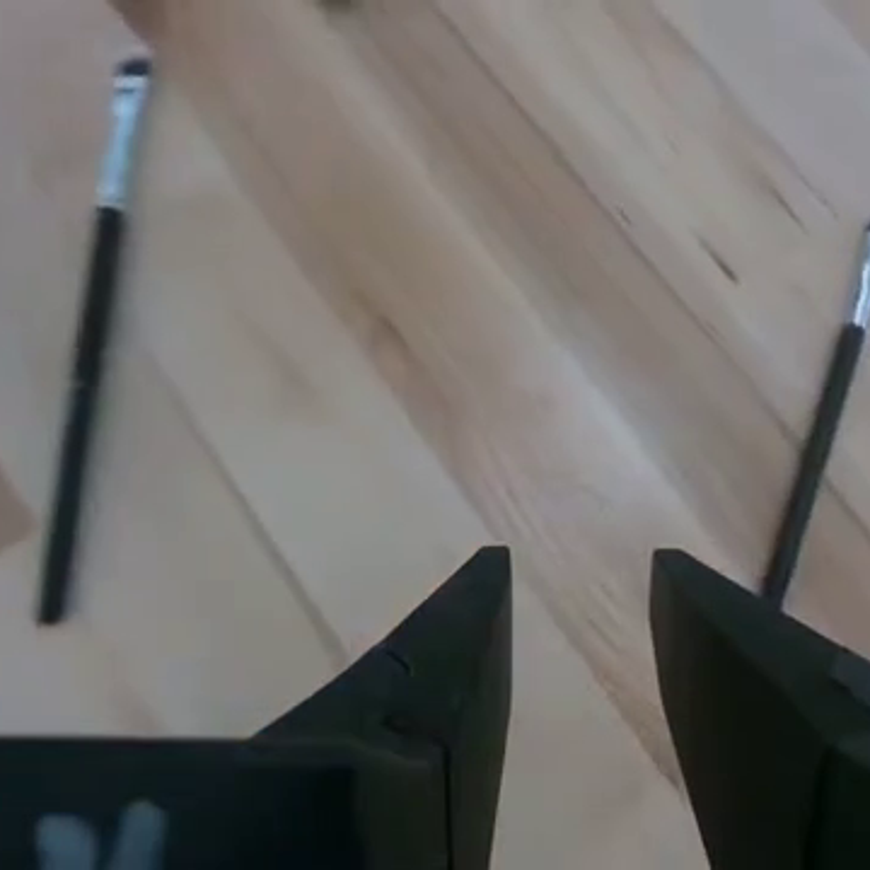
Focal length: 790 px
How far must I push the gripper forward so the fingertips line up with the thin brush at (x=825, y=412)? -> 3.8 in
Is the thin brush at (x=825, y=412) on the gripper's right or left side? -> right
